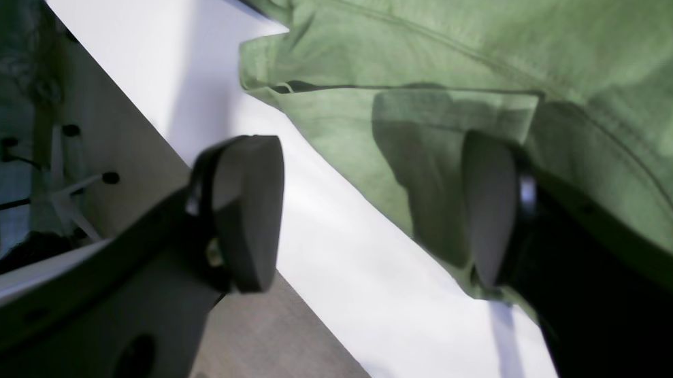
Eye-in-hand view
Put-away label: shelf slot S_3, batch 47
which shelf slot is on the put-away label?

The shelf slot is S_3.

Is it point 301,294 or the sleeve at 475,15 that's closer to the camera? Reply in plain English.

Comparing point 301,294 and the sleeve at 475,15, the smaller distance from the camera belongs to the sleeve at 475,15.

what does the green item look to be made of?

Soft woven or knit fabric

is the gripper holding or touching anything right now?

Nothing clearly gripped, fingers look open

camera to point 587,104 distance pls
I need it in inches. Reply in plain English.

Point 587,104 sits 5.2 inches from the camera.

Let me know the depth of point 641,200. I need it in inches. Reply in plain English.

Measured from the camera, point 641,200 is 5.1 inches away.

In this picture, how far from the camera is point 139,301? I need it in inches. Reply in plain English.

Judging by eye, point 139,301 is 2.7 inches from the camera.

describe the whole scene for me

A wrinkled green cloth item, likely a garment, lies partly folded on a white surface. Two dark gripper fingers reach in over it from the bottom of the view. Grey floor and some blurry equipment show on the left.

